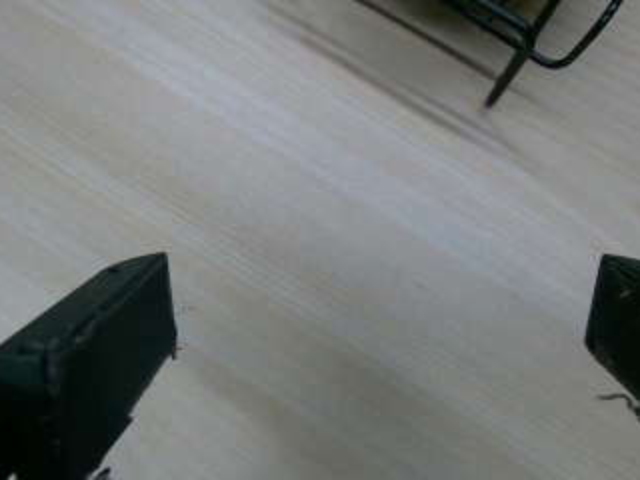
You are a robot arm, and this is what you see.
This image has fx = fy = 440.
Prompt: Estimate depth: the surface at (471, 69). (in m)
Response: about 0.199 m

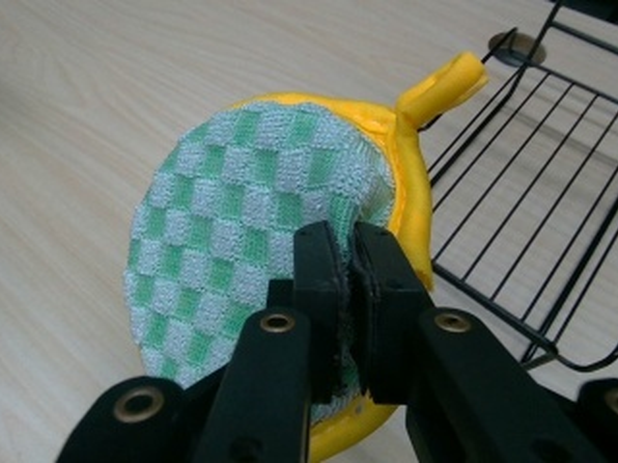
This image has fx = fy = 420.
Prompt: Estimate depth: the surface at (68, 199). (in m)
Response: about 0.296 m

